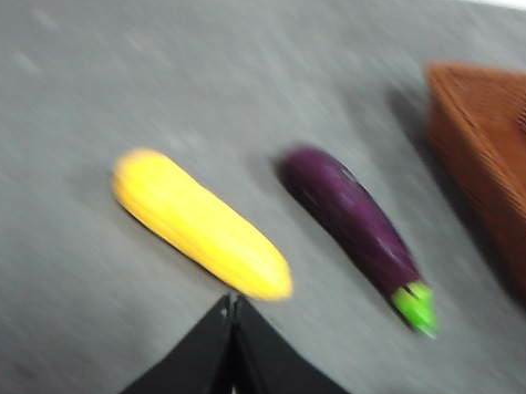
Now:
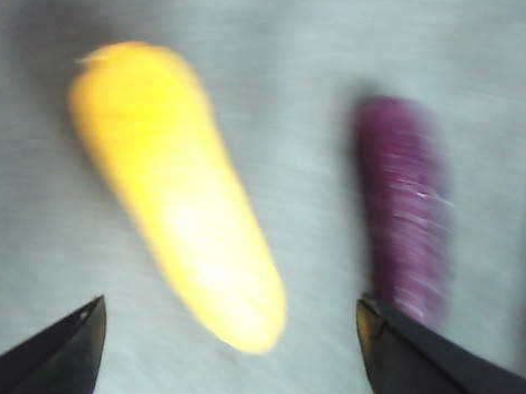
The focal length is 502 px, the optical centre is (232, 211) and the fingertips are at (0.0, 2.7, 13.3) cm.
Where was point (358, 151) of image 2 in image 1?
[294, 179]
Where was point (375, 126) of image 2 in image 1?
[302, 157]
